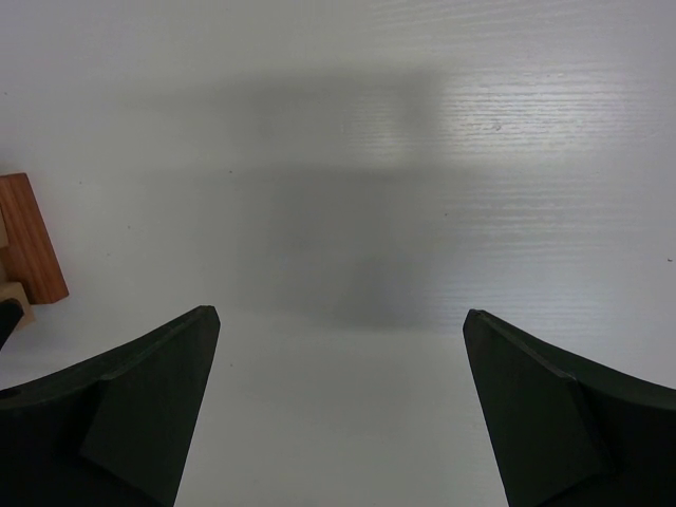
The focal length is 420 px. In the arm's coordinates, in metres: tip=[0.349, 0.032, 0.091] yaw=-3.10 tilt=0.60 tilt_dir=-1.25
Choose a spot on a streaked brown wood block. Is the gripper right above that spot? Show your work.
Streaked brown wood block: at (29, 258)
Spot straight below the gripper: (371, 246)
Gap right in the picture ≈ -0.229 m
Gap up in the picture ≈ -0.013 m
Picture right, in the arm's axes = (cos(yaw), sin(yaw)) = (cos(-3.10), sin(-3.10)) = (-0.999, -0.042)
Picture up, in the arm's axes = (-sin(yaw), cos(yaw)) = (0.042, -0.999)
Move = gap right · picture right + gap up · picture up = -0.229 · (-0.999, -0.042) + (-0.013) · (0.042, -0.999) = (0.228, 0.023) m
New position = tip + move = (0.349, 0.032) + (0.228, 0.023) = (0.577, 0.055) m
Length of the move = √(0.228² + 0.023²) = 0.229 m
Lined up (within 0.02 m)? 0.229 ≥ 0.02, so no
